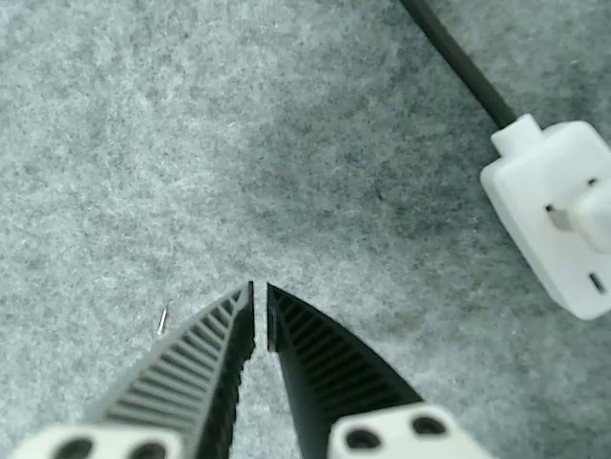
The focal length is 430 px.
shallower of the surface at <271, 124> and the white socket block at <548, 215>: the white socket block at <548, 215>
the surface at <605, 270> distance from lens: 11.1 centimetres
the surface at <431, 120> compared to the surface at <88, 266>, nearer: the surface at <431, 120>
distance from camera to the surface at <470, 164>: 13.1 centimetres
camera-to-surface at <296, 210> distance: 14.1 centimetres
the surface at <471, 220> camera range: 13.3 centimetres
